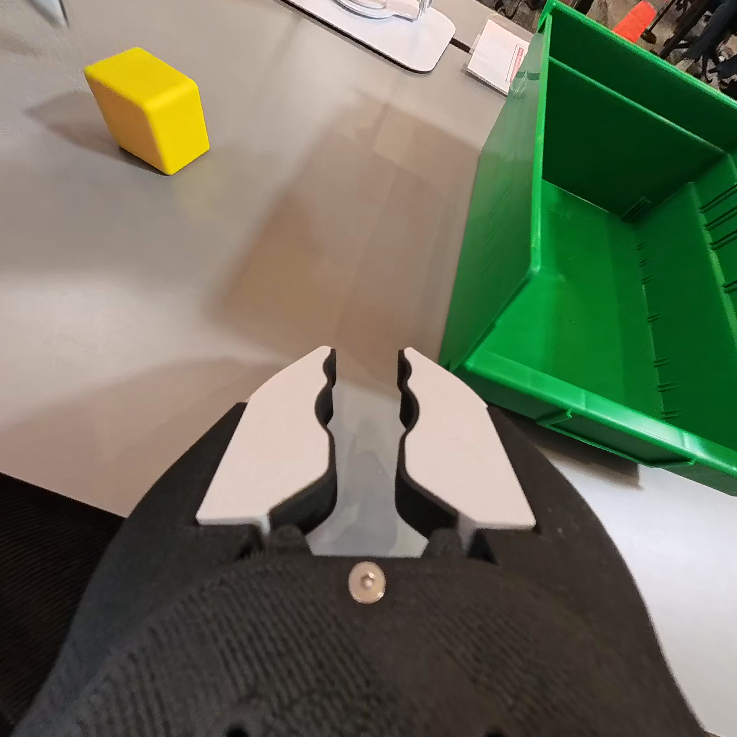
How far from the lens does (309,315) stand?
194 millimetres

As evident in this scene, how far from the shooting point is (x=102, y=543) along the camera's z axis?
0.136 meters

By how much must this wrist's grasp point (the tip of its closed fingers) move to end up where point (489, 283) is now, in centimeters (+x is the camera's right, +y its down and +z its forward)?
(5.8, -3.3, 0.1)

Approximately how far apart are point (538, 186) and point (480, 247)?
0.059 meters

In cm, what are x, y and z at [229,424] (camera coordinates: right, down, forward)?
(-3.9, 1.6, 8.6)

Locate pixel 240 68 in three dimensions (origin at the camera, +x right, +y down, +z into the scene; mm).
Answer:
(-110, -258, 266)

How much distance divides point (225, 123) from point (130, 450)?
0.802 ft

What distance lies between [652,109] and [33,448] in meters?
0.475

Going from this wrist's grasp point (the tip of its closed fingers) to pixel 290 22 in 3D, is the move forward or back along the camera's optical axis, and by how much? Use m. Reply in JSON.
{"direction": "forward", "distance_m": 0.169}

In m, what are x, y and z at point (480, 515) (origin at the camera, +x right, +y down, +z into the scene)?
(0.024, 0.031, 0.065)

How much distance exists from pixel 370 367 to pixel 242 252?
0.111 meters

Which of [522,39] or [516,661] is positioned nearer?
[516,661]

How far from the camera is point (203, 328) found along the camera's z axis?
0.570ft

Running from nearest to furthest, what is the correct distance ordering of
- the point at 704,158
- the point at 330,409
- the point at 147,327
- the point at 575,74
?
1. the point at 330,409
2. the point at 147,327
3. the point at 575,74
4. the point at 704,158

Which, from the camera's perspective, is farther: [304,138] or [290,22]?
[290,22]

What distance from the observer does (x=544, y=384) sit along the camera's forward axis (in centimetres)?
15.6

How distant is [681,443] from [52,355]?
1.057 feet

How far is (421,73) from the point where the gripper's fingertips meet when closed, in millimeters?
383

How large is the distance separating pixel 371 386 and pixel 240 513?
128 millimetres

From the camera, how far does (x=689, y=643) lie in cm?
17.6

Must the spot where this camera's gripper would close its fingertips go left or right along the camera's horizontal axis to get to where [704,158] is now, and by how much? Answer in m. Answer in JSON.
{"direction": "right", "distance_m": 0.298}

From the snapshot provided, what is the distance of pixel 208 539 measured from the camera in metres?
0.060

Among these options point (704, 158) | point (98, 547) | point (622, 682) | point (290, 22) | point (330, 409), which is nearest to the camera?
point (622, 682)

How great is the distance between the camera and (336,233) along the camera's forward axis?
8.87 inches

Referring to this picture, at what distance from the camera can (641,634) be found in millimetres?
49

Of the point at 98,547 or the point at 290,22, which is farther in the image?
the point at 290,22

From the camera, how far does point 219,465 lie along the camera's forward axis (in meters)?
0.075
